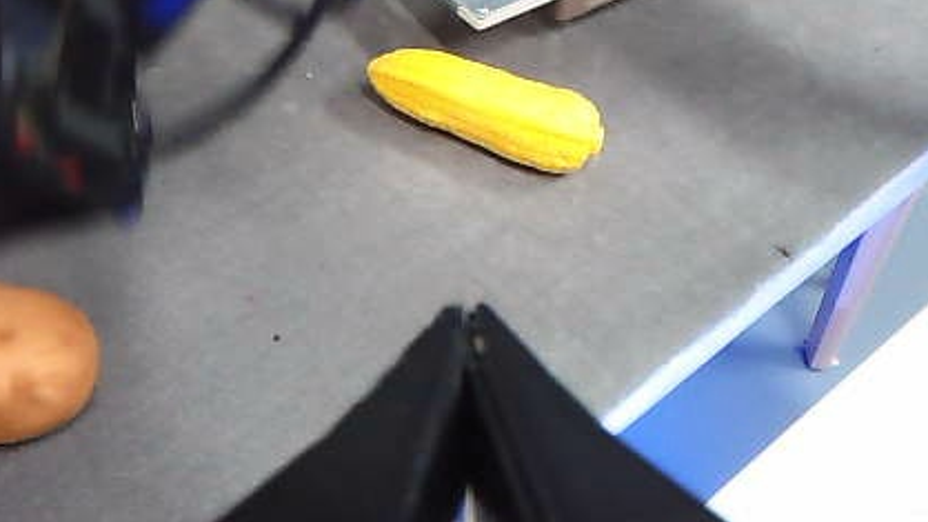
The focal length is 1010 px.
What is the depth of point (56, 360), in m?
0.398
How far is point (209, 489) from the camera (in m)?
0.411
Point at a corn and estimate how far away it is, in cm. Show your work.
Location: (545, 127)
Endpoints: (370, 74), (602, 143)
Apparent span = √((602 − 370)² + (143 − 74)²) = 242 px
Physical span ≈ 13.2 cm
Depth = focal length × physical span ÷ apparent span = 1010 × 13.2 ÷ 242 = 55.1 cm
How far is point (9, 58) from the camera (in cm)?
31.1
